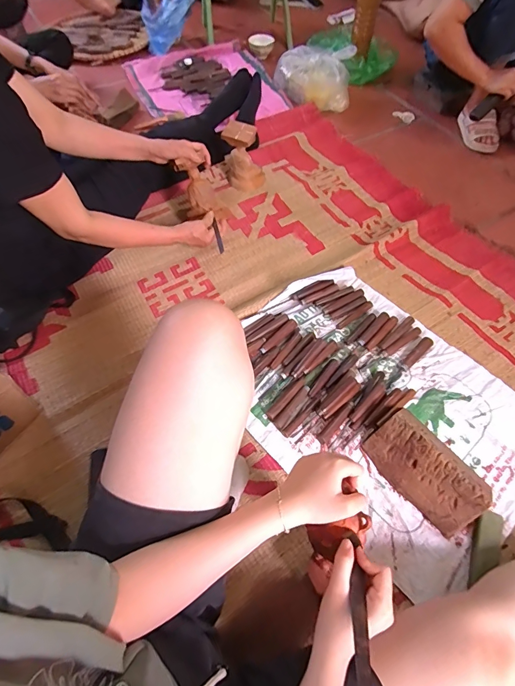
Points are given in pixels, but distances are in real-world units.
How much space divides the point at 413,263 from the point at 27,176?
886mm

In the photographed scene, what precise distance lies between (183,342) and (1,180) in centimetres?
49.0

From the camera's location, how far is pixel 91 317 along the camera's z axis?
34.74 inches

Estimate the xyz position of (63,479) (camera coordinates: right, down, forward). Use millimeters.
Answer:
(-368, 259, 696)

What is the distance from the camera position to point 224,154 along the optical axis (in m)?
1.178

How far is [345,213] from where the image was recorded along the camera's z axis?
1092 millimetres

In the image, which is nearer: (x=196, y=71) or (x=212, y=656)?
(x=212, y=656)

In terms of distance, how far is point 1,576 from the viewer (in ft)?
0.763

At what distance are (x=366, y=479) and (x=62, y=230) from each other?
77.0 centimetres

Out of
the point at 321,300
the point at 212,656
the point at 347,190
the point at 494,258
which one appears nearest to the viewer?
the point at 212,656

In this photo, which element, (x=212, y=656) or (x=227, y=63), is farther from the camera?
(x=227, y=63)

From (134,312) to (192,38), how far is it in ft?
4.986

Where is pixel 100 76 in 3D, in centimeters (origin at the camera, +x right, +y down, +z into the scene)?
(-62.2, -105.4, 145.0)

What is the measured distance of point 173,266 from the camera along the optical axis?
3.208 feet

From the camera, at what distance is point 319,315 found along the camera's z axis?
0.883 meters

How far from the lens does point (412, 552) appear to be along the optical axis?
632 mm

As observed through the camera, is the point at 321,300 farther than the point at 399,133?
No

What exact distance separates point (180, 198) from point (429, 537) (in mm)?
1048

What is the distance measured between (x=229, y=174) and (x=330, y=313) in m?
0.602

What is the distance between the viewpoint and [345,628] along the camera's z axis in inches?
15.33

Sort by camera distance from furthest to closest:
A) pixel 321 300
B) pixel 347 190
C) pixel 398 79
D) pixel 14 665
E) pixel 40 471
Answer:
pixel 398 79 → pixel 347 190 → pixel 321 300 → pixel 40 471 → pixel 14 665

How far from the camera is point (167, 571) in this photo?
37.3 cm

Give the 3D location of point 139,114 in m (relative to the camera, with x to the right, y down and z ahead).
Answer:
(-0.419, -0.812, 1.302)
